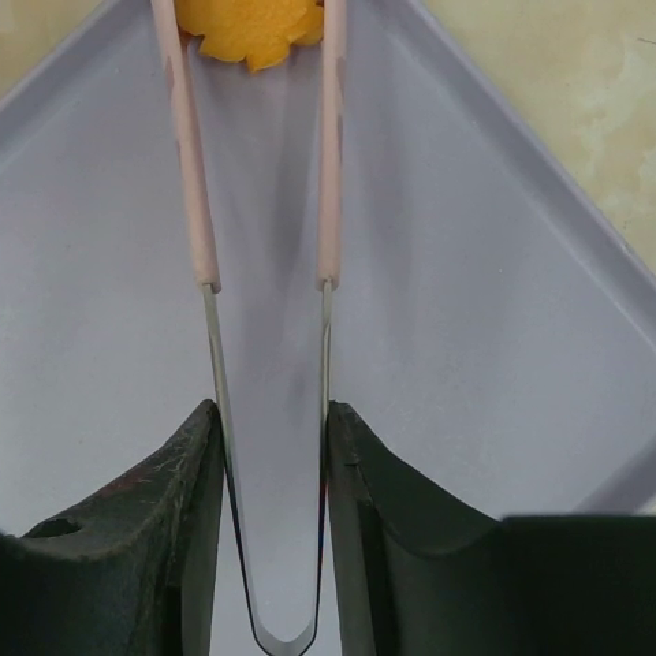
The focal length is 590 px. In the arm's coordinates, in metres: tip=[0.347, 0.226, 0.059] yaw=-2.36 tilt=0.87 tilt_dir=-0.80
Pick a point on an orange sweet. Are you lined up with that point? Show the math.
Orange sweet: pixel (250, 30)
Spot straight below the gripper: (282, 396)
Gap right in the picture ≈ -0.010 m
Gap up in the picture ≈ 0.108 m
Picture right, in the arm's axes = (cos(yaw), sin(yaw)) = (cos(-2.36), sin(-2.36)) = (-0.710, -0.704)
Picture up, in the arm's axes = (-sin(yaw), cos(yaw)) = (0.704, -0.710)
Move = gap right · picture right + gap up · picture up = -0.010 · (-0.710, -0.704) + 0.108 · (0.704, -0.710) = (0.083, -0.070) m
New position = tip + move = (0.347, 0.226) + (0.083, -0.070) = (0.430, 0.156) m
Distance to move = √(0.083² + (-0.070)²) = 0.109 m
Lined up (within 0.02 m)? 0.109 ≥ 0.02, so no
